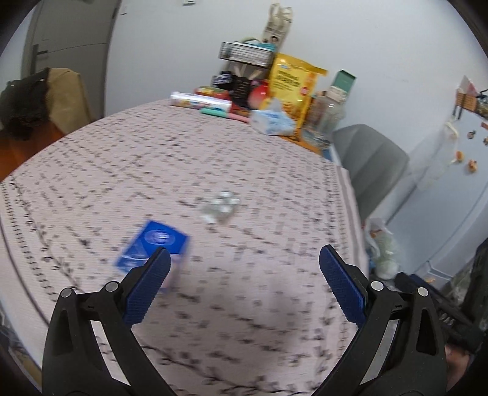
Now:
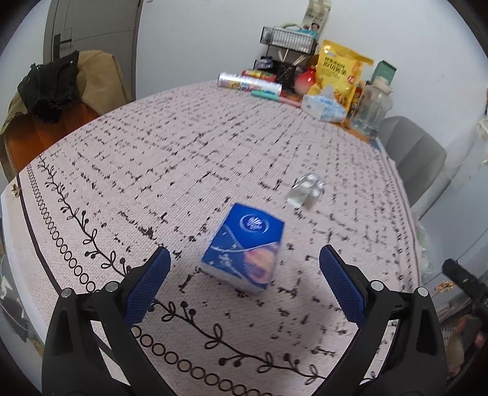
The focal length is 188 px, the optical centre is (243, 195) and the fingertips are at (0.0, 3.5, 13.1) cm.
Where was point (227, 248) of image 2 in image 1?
[136, 257]
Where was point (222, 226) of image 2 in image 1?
[137, 239]
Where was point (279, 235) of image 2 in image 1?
[179, 248]
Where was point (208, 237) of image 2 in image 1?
[127, 248]
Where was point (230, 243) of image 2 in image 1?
[140, 253]
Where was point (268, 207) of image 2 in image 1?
[182, 223]
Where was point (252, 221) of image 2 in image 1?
[160, 235]
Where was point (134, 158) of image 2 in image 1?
[82, 180]
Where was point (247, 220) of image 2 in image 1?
[156, 234]
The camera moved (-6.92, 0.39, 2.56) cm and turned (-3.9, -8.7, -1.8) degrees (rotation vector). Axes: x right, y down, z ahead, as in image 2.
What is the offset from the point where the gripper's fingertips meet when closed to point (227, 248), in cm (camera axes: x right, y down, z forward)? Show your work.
Same point in image 1: (136, 257)
Lens distortion: too large to triangulate
Depth: about 14.2 cm
Right of the camera = (x - centre x) * depth / focal length = (227 - 243) * 14.2 / 188 = -1.2 cm
Down from the camera = (y - centre y) * depth / focal length = (248 - 195) * 14.2 / 188 = 4.0 cm
From the fingertips = (right, down, depth) - fingertips = (-1.2, 4.0, 14.2) - (0.0, 3.5, 13.1) = (-1.2, 0.5, 1.1) cm
Is that point where the fingertips would close? maybe
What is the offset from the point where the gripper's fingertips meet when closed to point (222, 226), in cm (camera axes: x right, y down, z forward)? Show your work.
Same point in image 1: (137, 239)
Lens distortion: too large to triangulate
Depth: about 15.7 cm
Right of the camera = (x - centre x) * depth / focal length = (222 - 243) * 15.7 / 188 = -1.8 cm
Down from the camera = (y - centre y) * depth / focal length = (226 - 195) * 15.7 / 188 = 2.6 cm
From the fingertips = (right, down, depth) - fingertips = (-1.8, 2.6, 15.7) - (0.0, 3.5, 13.1) = (-1.8, -0.9, 2.6) cm
Is that point where the fingertips would close? no
